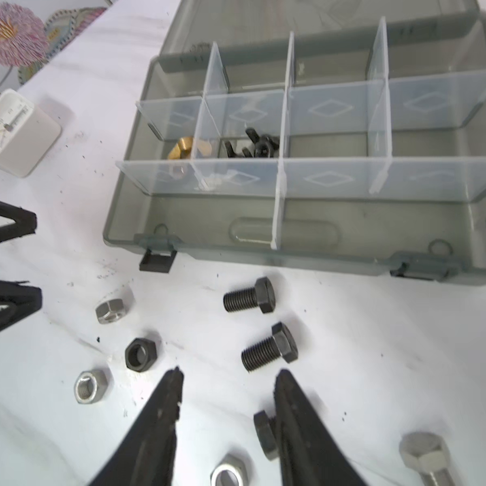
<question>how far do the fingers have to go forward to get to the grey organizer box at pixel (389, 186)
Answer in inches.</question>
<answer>5.4 inches.</answer>
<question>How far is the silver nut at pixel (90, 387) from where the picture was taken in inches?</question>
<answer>9.5 inches.</answer>
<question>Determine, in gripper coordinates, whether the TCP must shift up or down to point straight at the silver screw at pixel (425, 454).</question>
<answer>Down.</answer>
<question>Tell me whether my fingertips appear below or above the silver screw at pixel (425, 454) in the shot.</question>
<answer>Above.</answer>
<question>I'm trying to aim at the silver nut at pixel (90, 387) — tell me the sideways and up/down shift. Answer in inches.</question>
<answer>Left: 4.6 inches, then down: 5.4 inches.</answer>
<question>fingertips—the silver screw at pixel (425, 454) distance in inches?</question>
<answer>6.0 inches.</answer>
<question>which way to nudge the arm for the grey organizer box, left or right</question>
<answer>Right.</answer>
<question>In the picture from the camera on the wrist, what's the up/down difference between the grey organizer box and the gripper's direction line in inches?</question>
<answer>Up: 0.8 inches.</answer>
